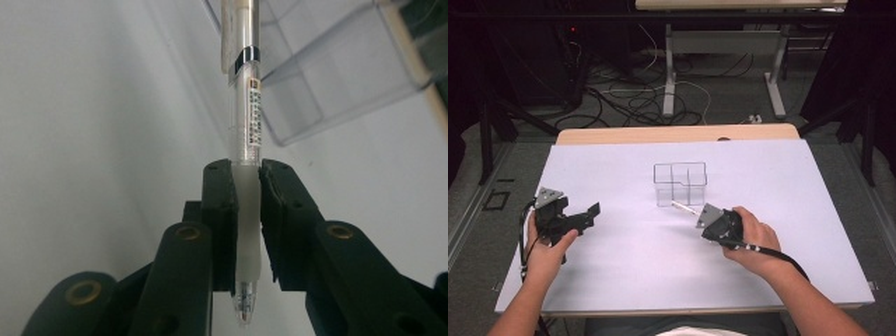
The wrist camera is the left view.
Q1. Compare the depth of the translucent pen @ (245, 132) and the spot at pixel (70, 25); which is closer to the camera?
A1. The translucent pen @ (245, 132).

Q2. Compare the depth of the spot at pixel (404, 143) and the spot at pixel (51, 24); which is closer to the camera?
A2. The spot at pixel (51, 24).

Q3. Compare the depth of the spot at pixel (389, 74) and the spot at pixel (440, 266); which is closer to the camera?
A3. The spot at pixel (389, 74).

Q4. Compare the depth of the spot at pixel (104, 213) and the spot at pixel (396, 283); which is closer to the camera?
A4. The spot at pixel (396, 283).

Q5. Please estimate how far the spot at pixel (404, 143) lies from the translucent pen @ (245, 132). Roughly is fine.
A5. ~10 inches.

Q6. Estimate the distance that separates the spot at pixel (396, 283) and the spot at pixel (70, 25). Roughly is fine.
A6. ~6 inches.

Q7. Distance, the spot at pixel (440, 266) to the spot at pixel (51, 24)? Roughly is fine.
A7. ~13 inches.

